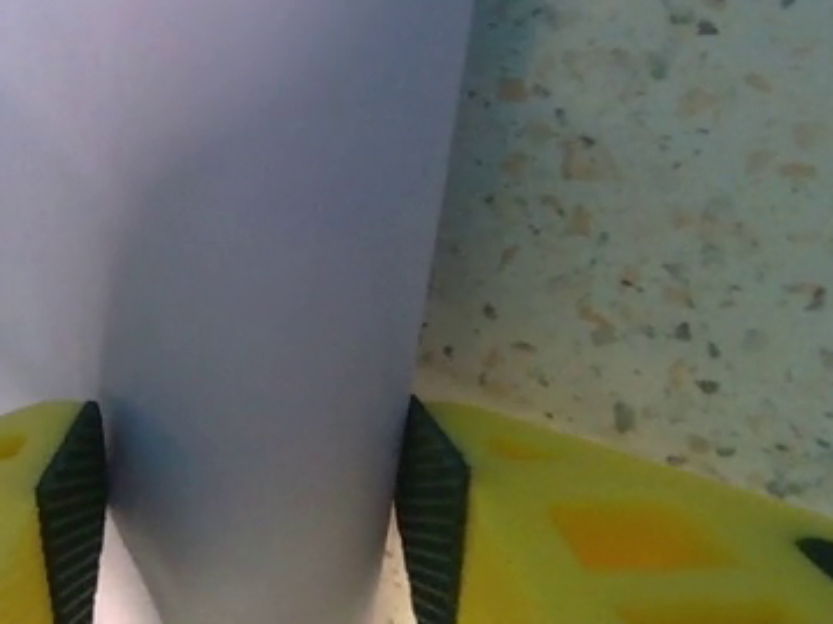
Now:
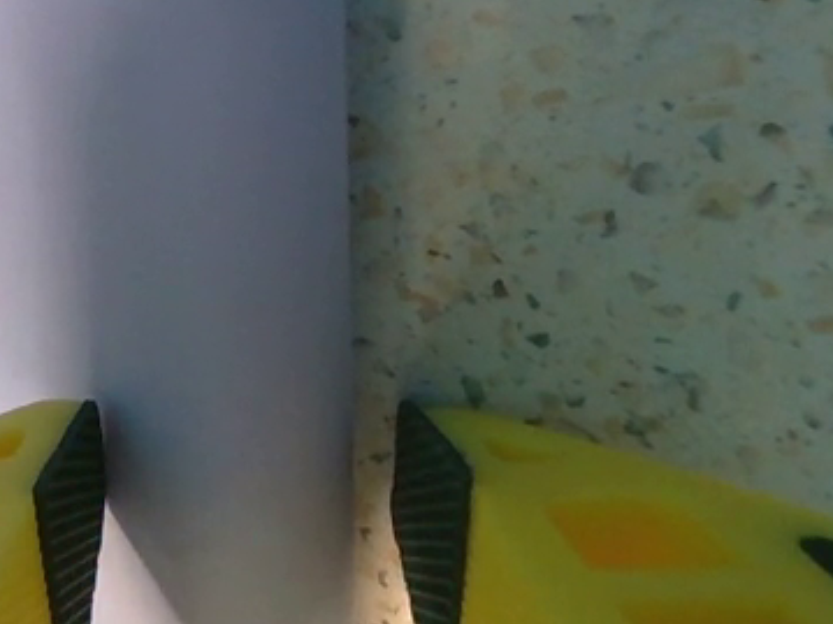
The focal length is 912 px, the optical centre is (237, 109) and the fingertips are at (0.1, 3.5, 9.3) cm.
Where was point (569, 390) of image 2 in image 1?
[723, 440]
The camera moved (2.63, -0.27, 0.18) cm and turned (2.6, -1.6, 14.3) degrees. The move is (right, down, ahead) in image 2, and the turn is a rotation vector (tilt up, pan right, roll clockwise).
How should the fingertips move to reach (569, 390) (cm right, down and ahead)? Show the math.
Match in image 1: (723, 440)
Lens distortion: small
Without the rotation = (723, 440) rotated by (-2.6, 1.6, -14.3) degrees = (838, 354)
Disparity in x = 838 − 569 = 269 px
Pixels from centre = 838 − 237 = 601 px
Depth = (focal length × move right − pixels from centre × move ahead) ÷ disparity = (912 × 2.63 − 601 × 0.18) ÷ 269 = (2398.56 − 108.18) ÷ 269 = 2290.38 ÷ 269 = 8.5 cm
Right of the camera = (x − centre x) × depth ÷ focal length = (569 − 237) × 8.5 ÷ 912 = 3.1 cm
Down from the camera = (y − centre y) × depth ÷ focal length = (390 − 109) × 8.5 ÷ 912 = 2.6 cm
Offset = (right, down, depth) − fingertips = (3.1, 2.6, 8.5) − (0.1, 3.5, 9.3) = (3.0, -0.9, -0.8) cm
Is that point where the fingertips would close? maybe
